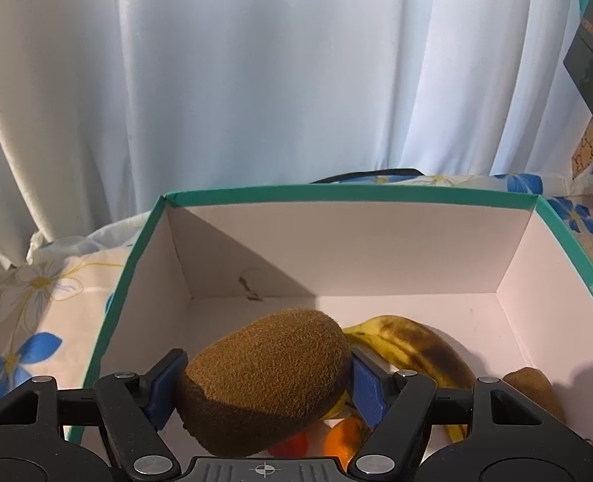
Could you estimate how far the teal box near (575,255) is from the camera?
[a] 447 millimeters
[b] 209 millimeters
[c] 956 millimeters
[b]
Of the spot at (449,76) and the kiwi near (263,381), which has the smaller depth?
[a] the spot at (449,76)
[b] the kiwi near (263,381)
[b]
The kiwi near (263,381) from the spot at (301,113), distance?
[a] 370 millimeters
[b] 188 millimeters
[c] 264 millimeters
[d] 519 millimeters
[a]
